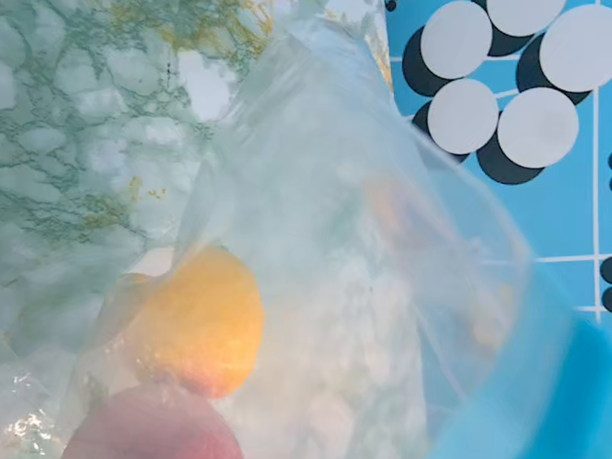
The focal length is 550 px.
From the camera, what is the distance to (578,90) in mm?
589

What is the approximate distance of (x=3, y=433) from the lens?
22.8cm

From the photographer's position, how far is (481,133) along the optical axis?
2.101 ft

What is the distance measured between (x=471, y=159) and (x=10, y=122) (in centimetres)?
51.9

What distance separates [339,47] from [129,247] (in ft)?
0.90

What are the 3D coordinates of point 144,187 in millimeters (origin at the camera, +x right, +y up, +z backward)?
(-94, 23, -310)

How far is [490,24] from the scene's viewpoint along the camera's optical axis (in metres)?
0.62

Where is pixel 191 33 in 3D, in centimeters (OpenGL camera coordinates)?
(-7.5, 11.8, -35.4)

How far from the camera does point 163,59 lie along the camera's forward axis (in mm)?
330

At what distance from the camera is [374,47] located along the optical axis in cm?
59.9

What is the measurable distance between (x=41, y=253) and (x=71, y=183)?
0.124 feet

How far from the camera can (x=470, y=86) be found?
64.0 cm

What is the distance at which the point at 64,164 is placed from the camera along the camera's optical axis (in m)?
0.27

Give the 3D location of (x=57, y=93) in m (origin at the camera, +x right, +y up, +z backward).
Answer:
(-0.125, 0.063, -0.265)

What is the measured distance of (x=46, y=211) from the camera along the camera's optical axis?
25.5 centimetres
